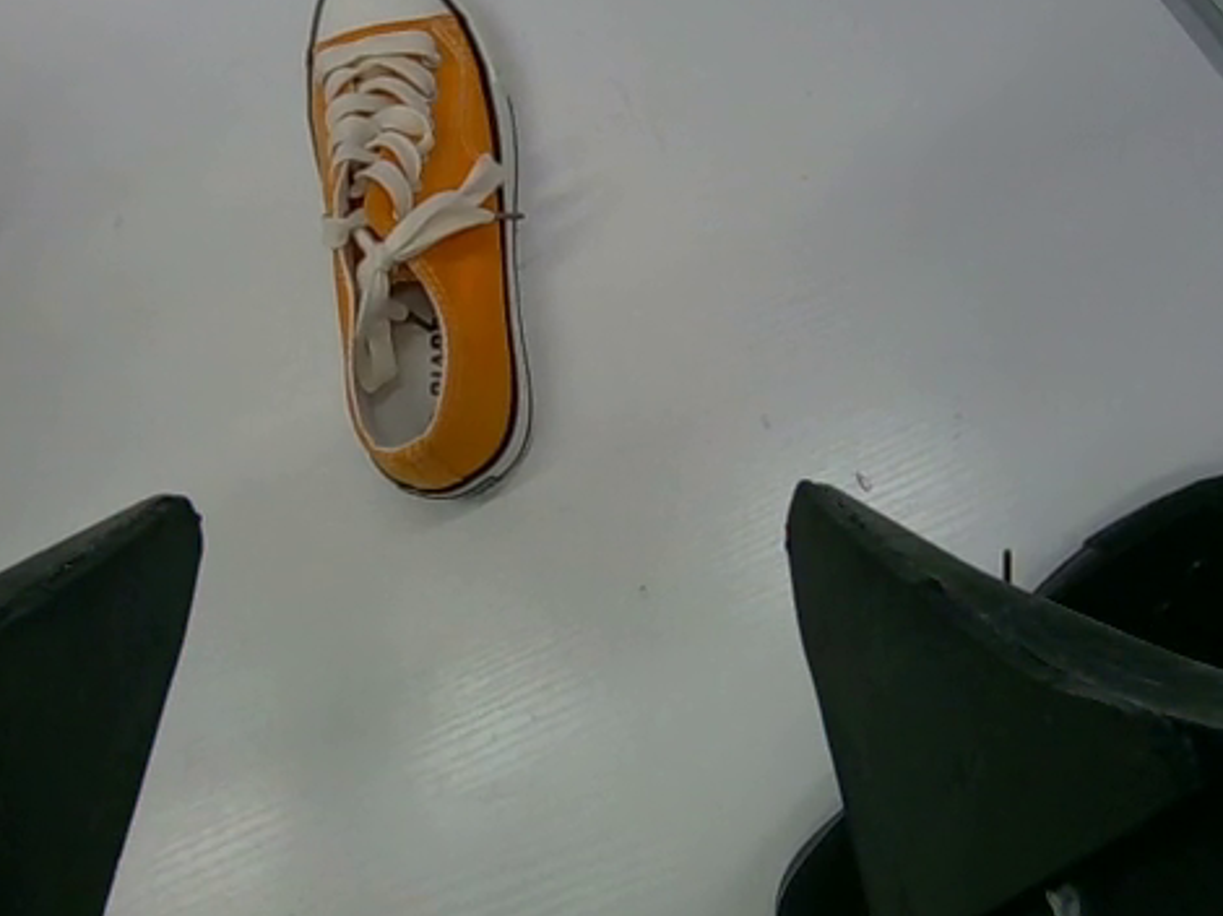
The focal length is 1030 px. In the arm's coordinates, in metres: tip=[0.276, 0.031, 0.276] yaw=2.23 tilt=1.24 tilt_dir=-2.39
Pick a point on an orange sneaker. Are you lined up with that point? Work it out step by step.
Orange sneaker: at (412, 126)
Going straight down, the gripper lands at: (696, 663)
Offset right in the picture ~ -0.088 m
Offset up in the picture ~ 0.203 m
Picture right, in the arm's axes = (cos(yaw), sin(yaw)) = (cos(2.23), sin(2.23)) = (-0.612, 0.790)
Picture up, in the arm's axes = (-sin(yaw), cos(yaw)) = (-0.790, -0.612)
Move = offset right * picture right + offset up * picture up = -0.088 * (-0.612, 0.790) + 0.203 * (-0.790, -0.612) = (-0.107, -0.194) m
Goal = tip + move = (0.276, 0.031) + (-0.107, -0.194) = (0.169, -0.163) m
Distance to move = sqrt((-0.107)**2 + (-0.194)**2) = 0.222 m
Lined up (within 0.02 m)? 0.222 >= 0.02, so no
